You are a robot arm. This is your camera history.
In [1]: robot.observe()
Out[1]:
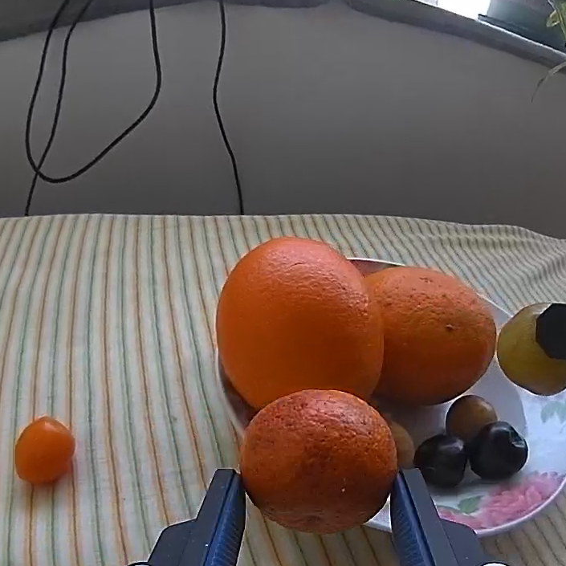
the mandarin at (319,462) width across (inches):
1.5
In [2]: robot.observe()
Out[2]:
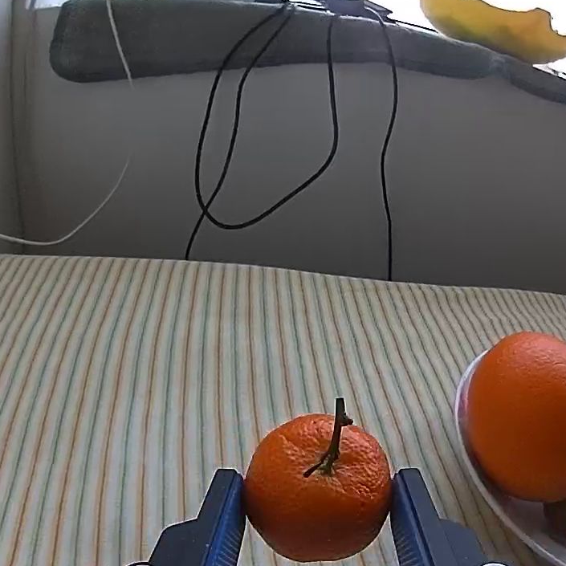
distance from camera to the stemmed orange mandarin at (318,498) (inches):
4.2
